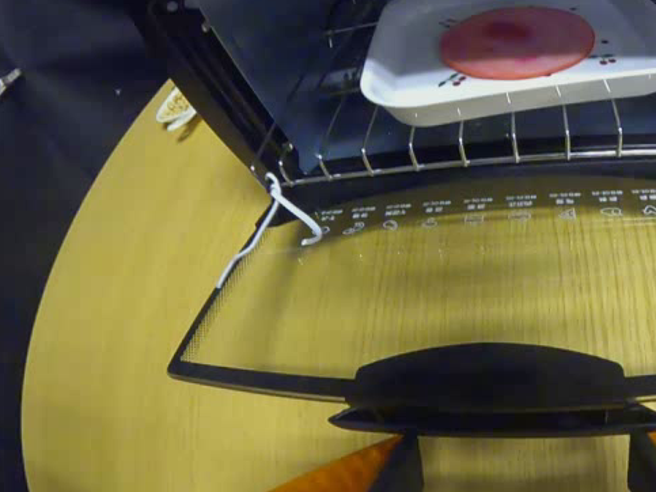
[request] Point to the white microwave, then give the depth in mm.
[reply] not in frame
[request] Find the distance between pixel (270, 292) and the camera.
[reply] approx. 272 mm
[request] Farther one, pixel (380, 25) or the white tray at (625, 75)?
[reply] pixel (380, 25)
